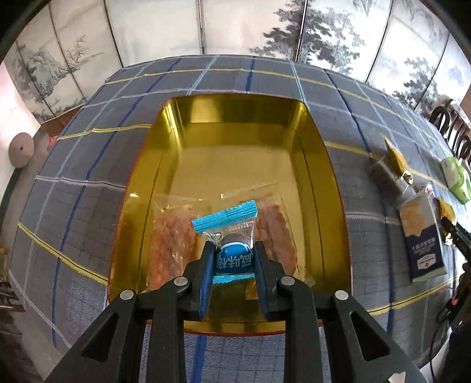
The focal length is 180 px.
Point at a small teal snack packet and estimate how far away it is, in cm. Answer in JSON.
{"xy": [229, 229], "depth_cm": 11.6}
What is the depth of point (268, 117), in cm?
22.3
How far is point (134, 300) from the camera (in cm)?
6.1
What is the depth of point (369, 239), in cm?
16.1
